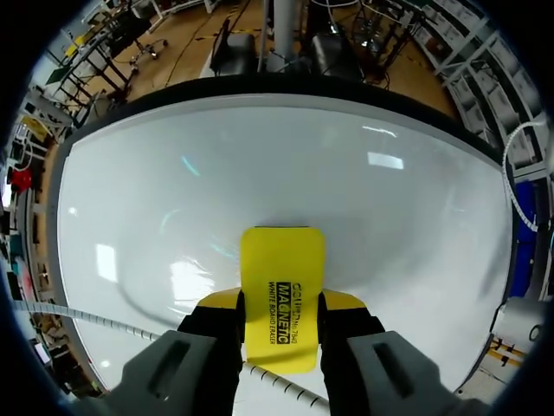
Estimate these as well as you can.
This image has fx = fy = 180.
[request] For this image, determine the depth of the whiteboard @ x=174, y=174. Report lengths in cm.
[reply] The depth is 13.3 cm.
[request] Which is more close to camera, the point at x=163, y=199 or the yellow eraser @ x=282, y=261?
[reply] Pretty sure it's the yellow eraser @ x=282, y=261.
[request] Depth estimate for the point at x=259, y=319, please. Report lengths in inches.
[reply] Maybe 3.5 in.
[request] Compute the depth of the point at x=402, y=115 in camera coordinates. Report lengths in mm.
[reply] Maybe 139 mm.
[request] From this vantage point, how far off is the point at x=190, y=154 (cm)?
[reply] Estimated at 13.4 cm.
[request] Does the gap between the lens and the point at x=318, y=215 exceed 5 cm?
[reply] Yes
